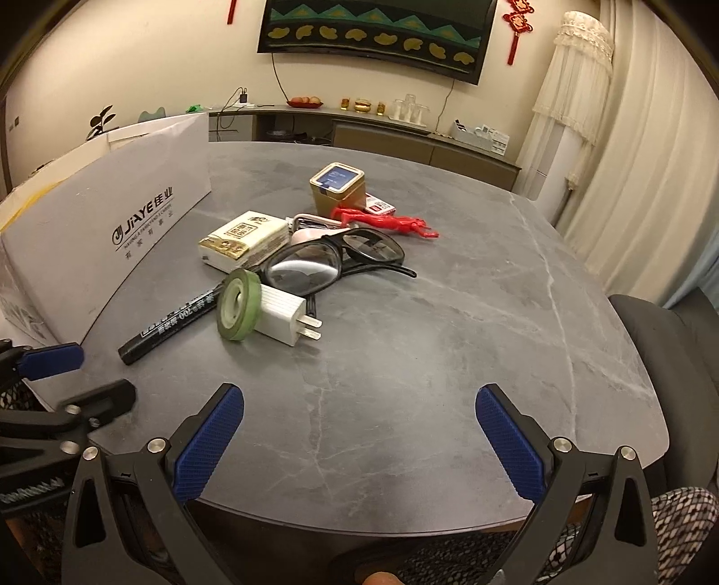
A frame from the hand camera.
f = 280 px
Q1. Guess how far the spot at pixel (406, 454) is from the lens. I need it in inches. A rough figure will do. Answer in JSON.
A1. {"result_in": 6}

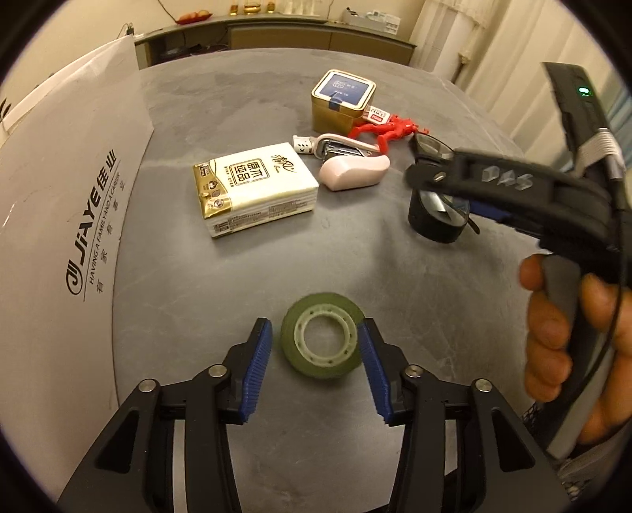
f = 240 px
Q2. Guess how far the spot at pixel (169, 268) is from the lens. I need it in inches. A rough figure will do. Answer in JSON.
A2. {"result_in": 5}

